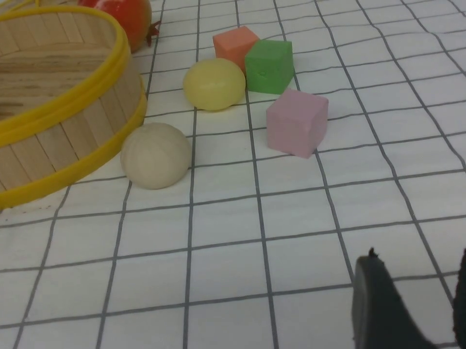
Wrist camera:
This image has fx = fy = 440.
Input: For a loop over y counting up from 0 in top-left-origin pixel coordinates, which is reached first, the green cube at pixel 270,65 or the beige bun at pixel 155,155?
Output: The green cube.
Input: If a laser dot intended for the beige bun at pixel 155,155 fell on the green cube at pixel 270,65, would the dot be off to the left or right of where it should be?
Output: Right.
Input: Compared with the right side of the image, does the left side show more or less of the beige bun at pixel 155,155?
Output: More.
